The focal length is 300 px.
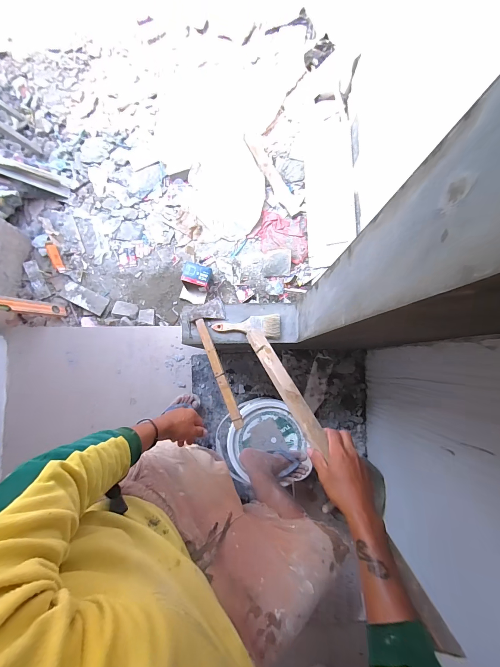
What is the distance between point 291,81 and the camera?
5.321 ft

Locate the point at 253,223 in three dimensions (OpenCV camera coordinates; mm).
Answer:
(19, -585, 1597)

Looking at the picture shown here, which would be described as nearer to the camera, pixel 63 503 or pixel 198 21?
pixel 63 503

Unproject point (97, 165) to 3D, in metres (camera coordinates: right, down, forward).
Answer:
(-0.804, -0.882, 1.576)

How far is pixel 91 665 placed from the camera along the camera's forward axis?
0.13 metres

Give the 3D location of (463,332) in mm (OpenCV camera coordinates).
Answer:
(567, -1, 794)

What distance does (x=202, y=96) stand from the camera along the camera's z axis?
1.63m

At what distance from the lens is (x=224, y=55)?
167.9 cm

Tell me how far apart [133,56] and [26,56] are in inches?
22.21

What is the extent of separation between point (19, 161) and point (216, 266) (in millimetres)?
1049

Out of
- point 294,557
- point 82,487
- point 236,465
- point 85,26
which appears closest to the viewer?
point 82,487

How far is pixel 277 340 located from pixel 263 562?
0.53 meters

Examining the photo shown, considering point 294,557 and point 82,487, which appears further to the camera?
point 294,557

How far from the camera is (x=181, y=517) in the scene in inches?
20.58

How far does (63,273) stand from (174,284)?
21.82 inches

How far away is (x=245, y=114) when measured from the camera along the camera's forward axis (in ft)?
5.33

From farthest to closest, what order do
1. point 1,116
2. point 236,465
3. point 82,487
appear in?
point 1,116 → point 236,465 → point 82,487

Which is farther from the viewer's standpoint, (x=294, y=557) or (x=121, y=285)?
(x=121, y=285)

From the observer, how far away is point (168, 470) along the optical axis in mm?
623

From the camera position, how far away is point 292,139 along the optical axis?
5.314 ft

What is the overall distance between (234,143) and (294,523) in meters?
1.72

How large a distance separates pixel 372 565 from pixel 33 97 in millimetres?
2311

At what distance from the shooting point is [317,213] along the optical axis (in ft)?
5.21
